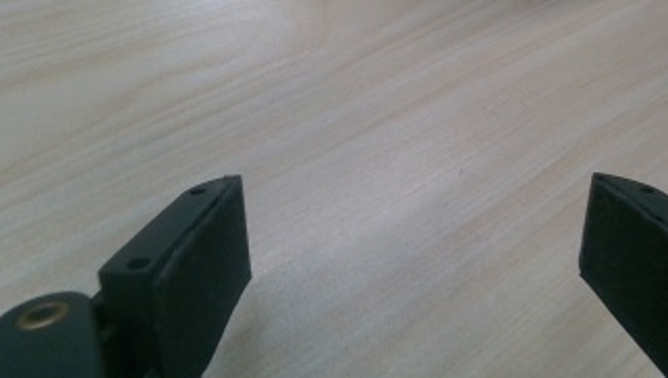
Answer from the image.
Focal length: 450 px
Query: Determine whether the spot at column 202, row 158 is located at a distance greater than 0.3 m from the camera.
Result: no
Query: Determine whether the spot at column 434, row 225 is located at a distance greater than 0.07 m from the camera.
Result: yes
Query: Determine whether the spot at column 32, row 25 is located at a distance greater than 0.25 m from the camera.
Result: no
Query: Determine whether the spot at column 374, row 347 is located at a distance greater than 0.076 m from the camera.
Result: yes
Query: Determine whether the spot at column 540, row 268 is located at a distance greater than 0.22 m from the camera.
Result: no
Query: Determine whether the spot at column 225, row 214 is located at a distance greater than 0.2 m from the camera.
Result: no
